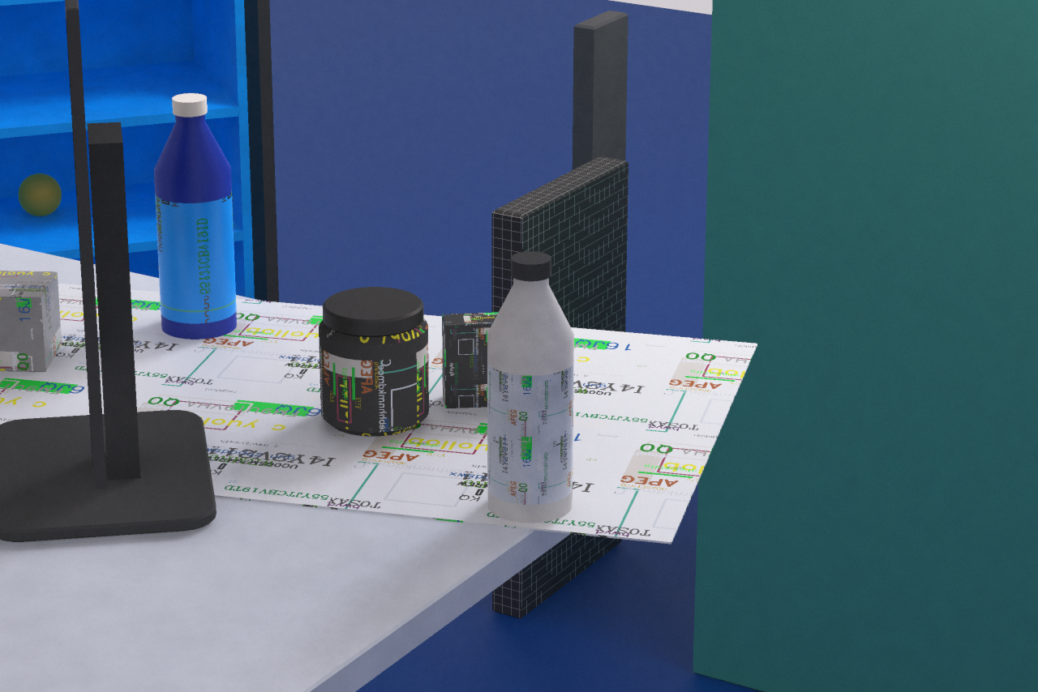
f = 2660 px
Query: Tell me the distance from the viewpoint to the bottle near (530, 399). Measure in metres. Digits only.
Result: 1.97
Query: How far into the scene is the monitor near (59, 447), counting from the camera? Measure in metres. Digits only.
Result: 2.11
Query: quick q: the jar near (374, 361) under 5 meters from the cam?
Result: yes
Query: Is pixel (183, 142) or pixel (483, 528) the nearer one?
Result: pixel (483, 528)
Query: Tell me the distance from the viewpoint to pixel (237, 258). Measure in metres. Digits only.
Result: 4.13
